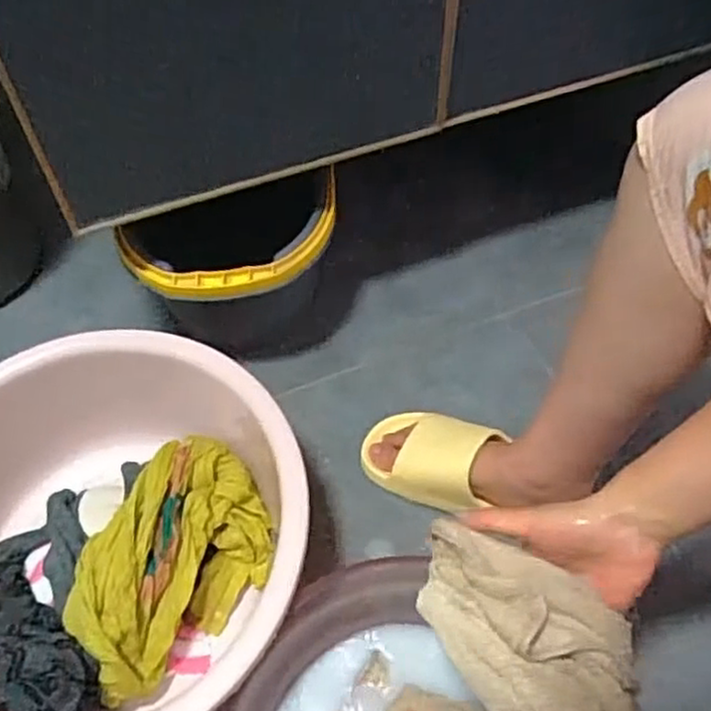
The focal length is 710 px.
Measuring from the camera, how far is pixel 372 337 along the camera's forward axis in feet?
2.881

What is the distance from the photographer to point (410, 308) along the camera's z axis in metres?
0.906

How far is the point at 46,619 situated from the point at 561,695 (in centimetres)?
45.3

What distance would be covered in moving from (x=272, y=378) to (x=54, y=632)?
35.5cm

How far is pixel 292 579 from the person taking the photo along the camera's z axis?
1.958 ft

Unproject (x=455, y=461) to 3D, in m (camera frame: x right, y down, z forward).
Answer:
(0.100, 0.106, 0.733)

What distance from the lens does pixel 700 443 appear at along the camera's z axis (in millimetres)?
446

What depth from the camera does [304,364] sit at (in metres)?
0.860

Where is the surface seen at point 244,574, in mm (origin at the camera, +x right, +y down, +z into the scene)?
(-111, 213, 699)

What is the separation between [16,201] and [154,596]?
49.6 cm

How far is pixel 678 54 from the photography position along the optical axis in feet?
2.533

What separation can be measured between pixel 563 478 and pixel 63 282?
650 millimetres

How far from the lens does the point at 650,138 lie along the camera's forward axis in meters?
0.451

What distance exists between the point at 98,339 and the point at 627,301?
486 millimetres

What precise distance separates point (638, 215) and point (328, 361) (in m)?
0.451

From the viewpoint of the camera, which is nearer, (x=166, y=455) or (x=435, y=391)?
(x=166, y=455)

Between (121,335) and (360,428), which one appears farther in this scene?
(360,428)

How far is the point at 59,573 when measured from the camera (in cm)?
65.3

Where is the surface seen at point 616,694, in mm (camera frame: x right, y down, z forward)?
(167, 218, 477)

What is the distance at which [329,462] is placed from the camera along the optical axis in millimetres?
784
